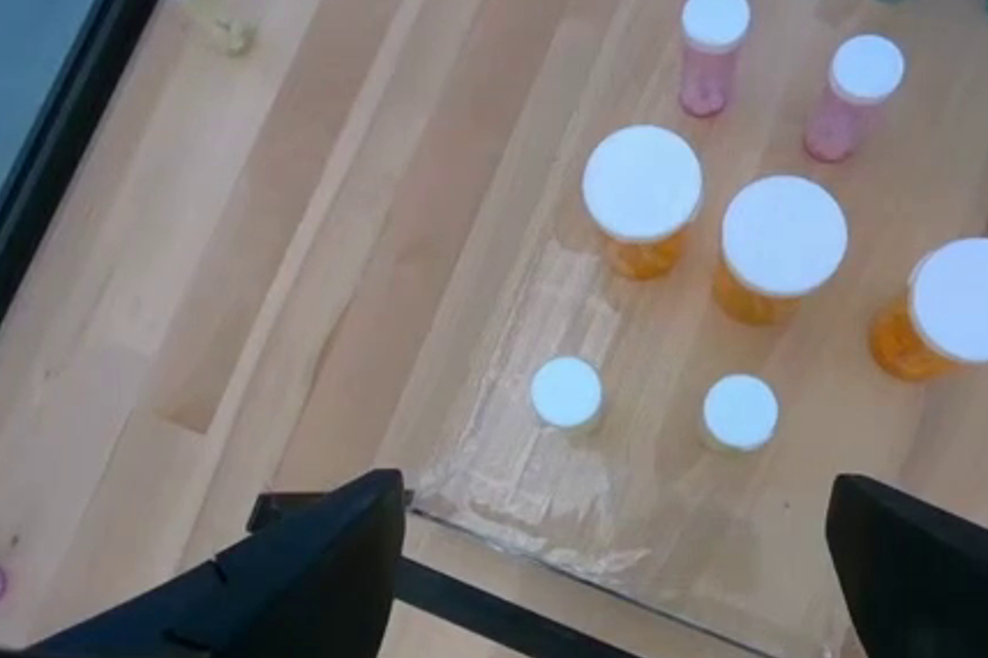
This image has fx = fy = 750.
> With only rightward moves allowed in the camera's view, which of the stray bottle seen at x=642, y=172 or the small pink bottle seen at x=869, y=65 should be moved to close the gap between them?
the stray bottle
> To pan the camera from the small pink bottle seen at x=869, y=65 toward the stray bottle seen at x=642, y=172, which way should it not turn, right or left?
right
